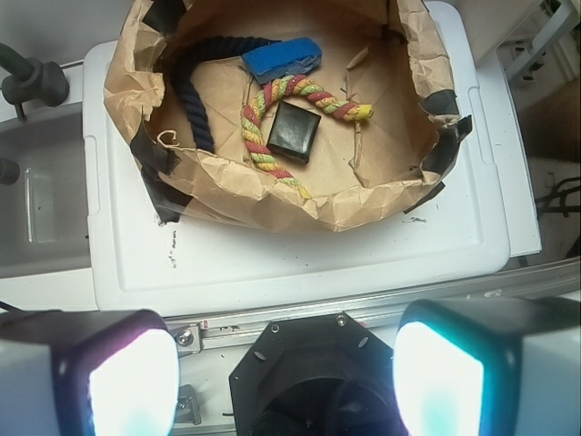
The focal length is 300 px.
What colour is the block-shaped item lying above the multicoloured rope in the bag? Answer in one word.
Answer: Blue
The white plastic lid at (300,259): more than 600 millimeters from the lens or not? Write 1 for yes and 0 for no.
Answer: 0
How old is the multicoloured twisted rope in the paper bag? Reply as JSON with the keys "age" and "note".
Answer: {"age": null, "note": "The rope's age can't be told from the photo."}
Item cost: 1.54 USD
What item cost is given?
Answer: 1.54 USD
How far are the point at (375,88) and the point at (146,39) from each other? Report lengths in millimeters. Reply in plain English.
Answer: In the real scene, the point at (375,88) and the point at (146,39) are separated by 217 millimeters, point to point.
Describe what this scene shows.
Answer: An open paper bag with its rim rolled down sits on a flat plastic surface, with a few small items and pieces of rope inside. Patches of tape are stuck around the bag's edge. Parts of the gripper show at the bottom of the view, with bright glowing areas on both sides.
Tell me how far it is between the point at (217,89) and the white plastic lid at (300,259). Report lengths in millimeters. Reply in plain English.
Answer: Measured point to point, the point at (217,89) and the white plastic lid at (300,259) are 193 millimeters apart.
